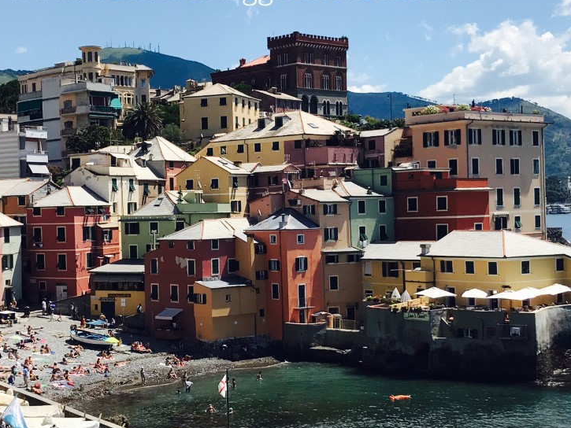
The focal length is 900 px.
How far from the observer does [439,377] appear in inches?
2700

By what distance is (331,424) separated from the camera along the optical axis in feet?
181

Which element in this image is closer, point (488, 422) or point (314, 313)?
point (488, 422)

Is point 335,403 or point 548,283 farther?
point 548,283

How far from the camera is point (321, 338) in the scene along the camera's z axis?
247ft

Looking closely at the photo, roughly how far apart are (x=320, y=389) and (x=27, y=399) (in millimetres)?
21803

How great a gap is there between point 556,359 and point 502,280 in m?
7.20

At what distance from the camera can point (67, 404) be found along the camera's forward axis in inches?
2326

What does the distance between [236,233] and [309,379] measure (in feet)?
55.2

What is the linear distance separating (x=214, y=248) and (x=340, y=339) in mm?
13171

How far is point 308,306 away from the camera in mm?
77352

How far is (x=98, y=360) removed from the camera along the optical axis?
68.3 meters

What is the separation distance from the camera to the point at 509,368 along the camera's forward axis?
220ft

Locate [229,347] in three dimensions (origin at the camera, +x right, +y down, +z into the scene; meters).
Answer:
(-4.63, 11.06, 74.24)

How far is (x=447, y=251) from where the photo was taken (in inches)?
2976

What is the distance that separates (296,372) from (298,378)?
200cm

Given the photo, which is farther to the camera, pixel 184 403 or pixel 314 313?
pixel 314 313

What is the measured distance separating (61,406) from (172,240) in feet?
95.6

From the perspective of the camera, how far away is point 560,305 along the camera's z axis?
70440 millimetres

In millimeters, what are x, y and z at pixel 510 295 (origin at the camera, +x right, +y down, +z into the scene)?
(16750, 6106, 68580)

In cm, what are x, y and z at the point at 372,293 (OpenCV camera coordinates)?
(755, 689, 7885)
